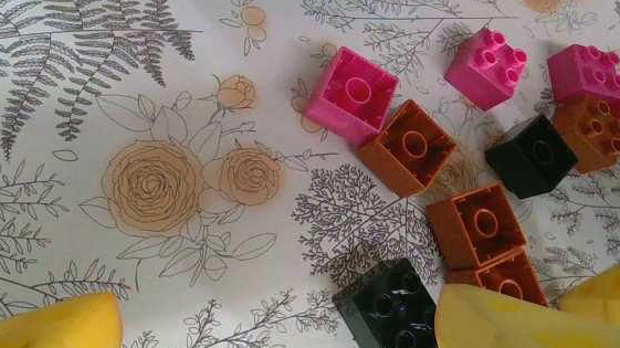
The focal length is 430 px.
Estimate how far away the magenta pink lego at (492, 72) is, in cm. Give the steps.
Actual size ≈ 3.8 cm
Endpoints: (461, 46), (514, 91)
Size in pixels = sqrt((514 - 461)^2 + (91 - 46)^2) = 70 px
Depth = focal length * actual size / size in pixels = 430 * 3.8 / 70 = 23.3 cm
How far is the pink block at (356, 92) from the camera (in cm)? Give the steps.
Actual size ≈ 3.6 cm
Endpoints: (333, 132), (373, 65)
Size in pixels = sqrt((373 - 333)^2 + (132 - 65)^2) = 78 px
Depth = focal length * actual size / size in pixels = 430 * 3.6 / 78 = 19.8 cm
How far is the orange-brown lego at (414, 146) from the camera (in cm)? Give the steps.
Actual size ≈ 3.6 cm
Endpoints: (381, 180), (436, 124)
Size in pixels = sqrt((436 - 381)^2 + (180 - 124)^2) = 78 px
Depth = focal length * actual size / size in pixels = 430 * 3.6 / 78 = 19.8 cm
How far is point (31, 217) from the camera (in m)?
0.159
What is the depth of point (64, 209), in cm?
16.3
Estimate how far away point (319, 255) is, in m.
0.188
